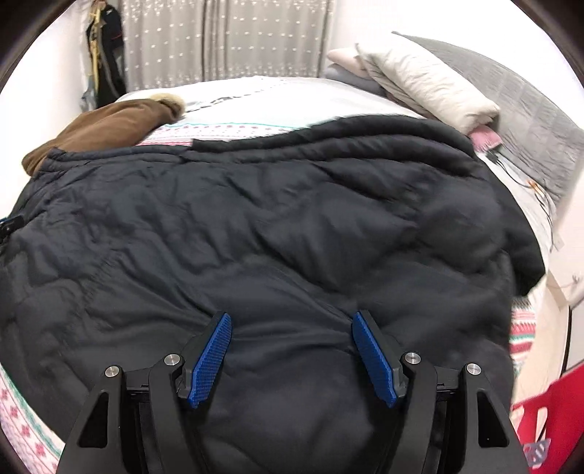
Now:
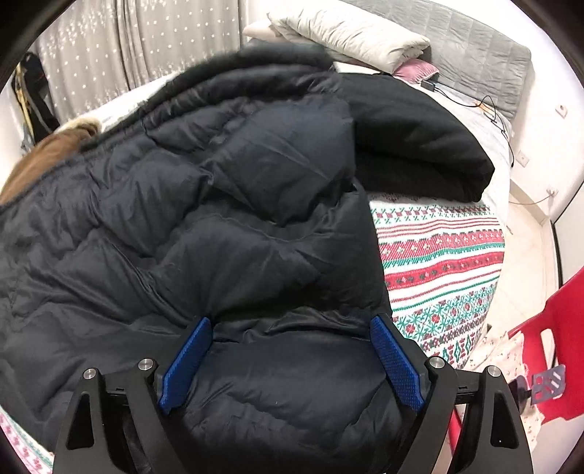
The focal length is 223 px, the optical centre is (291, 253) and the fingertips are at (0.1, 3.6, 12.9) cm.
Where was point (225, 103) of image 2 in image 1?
[412, 163]
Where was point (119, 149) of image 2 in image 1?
[277, 170]
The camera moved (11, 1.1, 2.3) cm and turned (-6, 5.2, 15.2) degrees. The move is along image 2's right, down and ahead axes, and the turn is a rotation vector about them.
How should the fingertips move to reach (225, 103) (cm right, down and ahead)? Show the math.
Same point in image 1: (412, 163)
Lens distortion: too large to triangulate
Estimated depth ~ 13.4 cm
Right of the camera ~ -5.0 cm
Down from the camera ~ -11.2 cm
From the fingertips = (right, down, depth) - fingertips = (-5.0, -11.2, 13.4) - (0.1, 3.6, 12.9) = (-5.1, -14.8, 0.5) cm
Is that point where the fingertips would close? no
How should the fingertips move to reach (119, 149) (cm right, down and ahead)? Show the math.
Same point in image 1: (277, 170)
Lens distortion: too large to triangulate
Estimated depth ~ 13.5 cm
Right of the camera ~ -15.1 cm
Down from the camera ~ -9.1 cm
From the fingertips = (right, down, depth) - fingertips = (-15.1, -9.1, 13.5) - (0.1, 3.6, 12.9) = (-15.2, -12.7, 0.6) cm
Is that point where the fingertips would close? no
